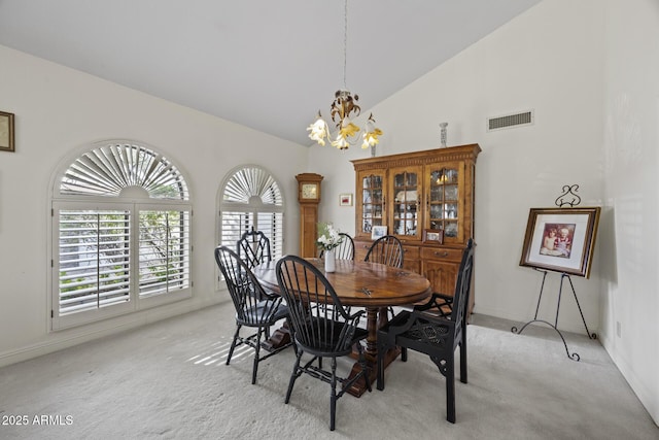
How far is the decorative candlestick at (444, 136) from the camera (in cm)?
377.7
